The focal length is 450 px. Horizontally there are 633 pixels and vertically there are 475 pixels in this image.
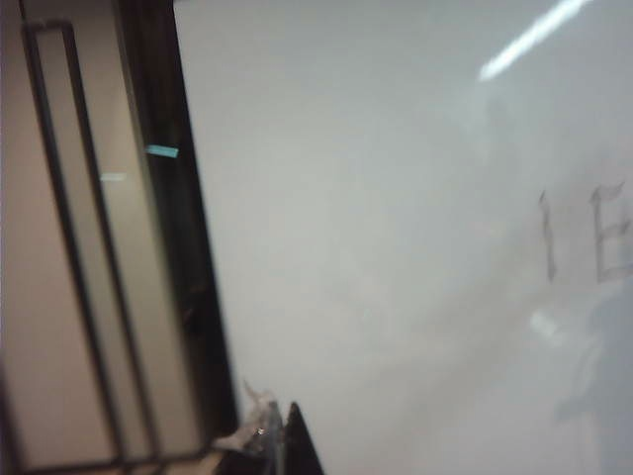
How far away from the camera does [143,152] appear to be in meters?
1.823

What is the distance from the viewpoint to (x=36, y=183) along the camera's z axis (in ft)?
6.763

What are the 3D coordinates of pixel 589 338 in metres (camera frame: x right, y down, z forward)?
(0.387, 0.147, 0.660)

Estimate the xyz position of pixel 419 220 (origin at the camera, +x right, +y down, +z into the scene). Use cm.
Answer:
(13.9, -2.7, 65.9)

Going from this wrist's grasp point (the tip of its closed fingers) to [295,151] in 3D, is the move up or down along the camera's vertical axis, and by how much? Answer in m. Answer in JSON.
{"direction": "up", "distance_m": 0.166}

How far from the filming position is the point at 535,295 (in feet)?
2.162

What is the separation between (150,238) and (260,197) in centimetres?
144.5

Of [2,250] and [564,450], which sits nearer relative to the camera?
[564,450]

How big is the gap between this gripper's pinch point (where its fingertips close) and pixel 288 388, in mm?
639

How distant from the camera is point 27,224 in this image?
6.932 ft

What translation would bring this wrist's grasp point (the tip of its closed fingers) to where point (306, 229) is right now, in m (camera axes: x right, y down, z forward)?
(-0.019, -0.052, 0.577)

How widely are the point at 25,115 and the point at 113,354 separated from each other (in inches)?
42.40

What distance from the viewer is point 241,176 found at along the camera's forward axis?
26.40 inches

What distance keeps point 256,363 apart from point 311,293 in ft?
0.465

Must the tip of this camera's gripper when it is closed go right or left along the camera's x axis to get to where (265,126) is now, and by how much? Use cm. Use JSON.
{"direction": "left", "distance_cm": 7.8}

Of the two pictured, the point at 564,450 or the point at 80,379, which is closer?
the point at 564,450

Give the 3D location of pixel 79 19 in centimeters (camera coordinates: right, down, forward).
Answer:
(-90.1, -80.6, 165.2)

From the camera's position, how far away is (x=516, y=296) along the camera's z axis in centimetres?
66.1

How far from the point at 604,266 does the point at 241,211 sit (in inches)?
21.02

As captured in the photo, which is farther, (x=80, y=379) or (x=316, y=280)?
(x=80, y=379)

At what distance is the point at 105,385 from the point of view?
2.126m

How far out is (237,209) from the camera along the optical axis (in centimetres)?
67.6

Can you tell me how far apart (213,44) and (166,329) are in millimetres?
1689

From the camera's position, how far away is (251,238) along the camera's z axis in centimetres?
67.9

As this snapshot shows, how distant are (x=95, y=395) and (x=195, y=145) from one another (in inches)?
80.55
